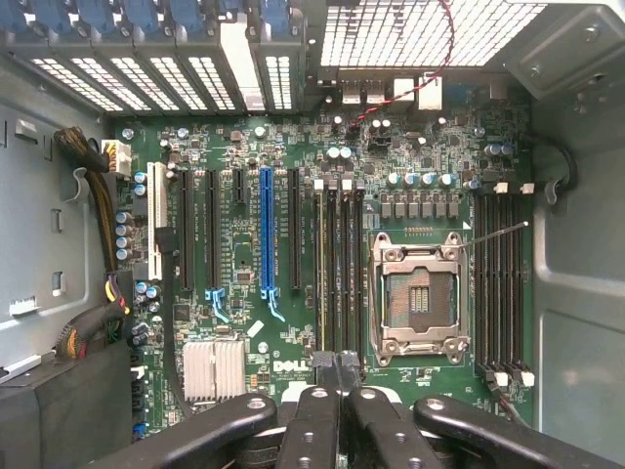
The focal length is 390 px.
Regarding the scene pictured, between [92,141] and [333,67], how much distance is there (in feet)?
0.586

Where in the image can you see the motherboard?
[293, 136]

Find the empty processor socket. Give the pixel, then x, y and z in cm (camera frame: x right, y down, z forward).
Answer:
(416, 293), at (8.1, 4.2, 29.7)

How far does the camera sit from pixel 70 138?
0.222 m

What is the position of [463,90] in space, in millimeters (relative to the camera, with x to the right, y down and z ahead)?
(115, -113, 289)

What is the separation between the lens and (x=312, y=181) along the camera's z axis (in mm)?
295

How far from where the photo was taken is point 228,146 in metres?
0.294

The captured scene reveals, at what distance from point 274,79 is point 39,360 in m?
0.207

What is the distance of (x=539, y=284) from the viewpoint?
11.65 inches

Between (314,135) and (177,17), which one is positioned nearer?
(177,17)

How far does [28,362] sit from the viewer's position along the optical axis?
0.201m

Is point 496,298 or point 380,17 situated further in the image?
point 496,298

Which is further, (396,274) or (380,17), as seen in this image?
(396,274)

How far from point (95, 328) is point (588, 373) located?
31.2 centimetres

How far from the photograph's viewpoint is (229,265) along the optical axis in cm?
29.5

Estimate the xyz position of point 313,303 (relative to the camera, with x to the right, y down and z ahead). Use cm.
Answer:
(0.2, 4.9, 29.5)

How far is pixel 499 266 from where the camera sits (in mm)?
300

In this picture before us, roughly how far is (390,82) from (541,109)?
118mm

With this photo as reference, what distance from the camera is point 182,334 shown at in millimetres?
294
